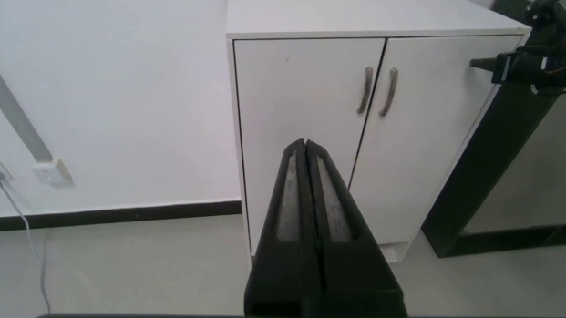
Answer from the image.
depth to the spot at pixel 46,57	700 mm
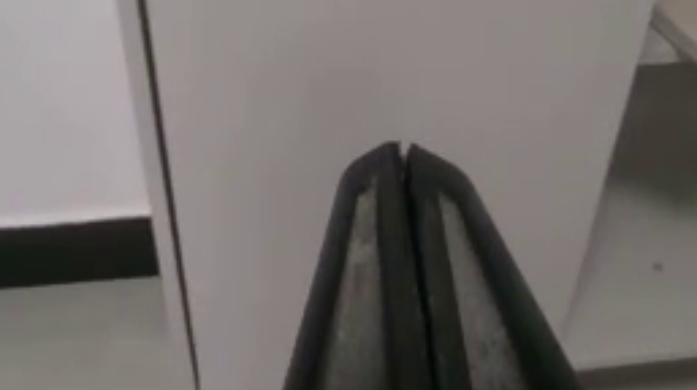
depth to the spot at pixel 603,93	467 mm
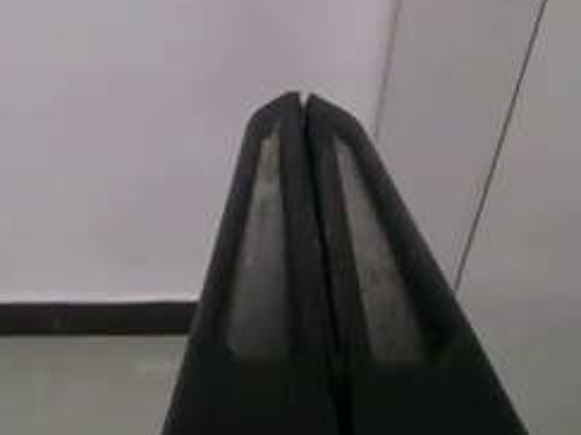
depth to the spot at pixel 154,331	1100 mm
